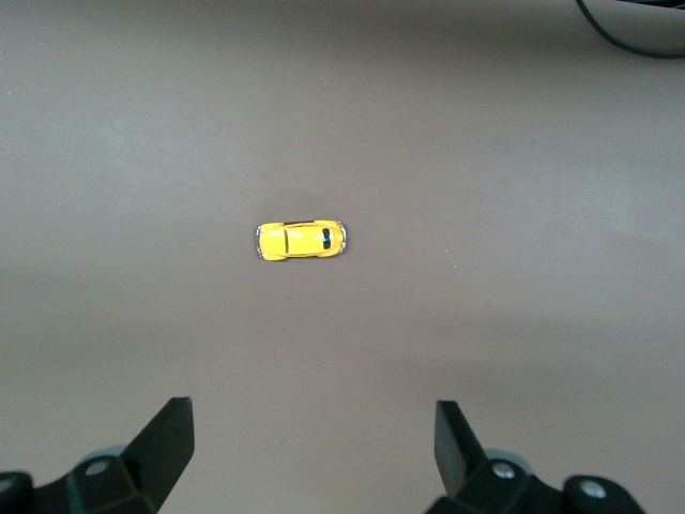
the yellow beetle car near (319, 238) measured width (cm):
4.4
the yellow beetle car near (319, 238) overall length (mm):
112
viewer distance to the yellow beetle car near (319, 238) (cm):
50.7
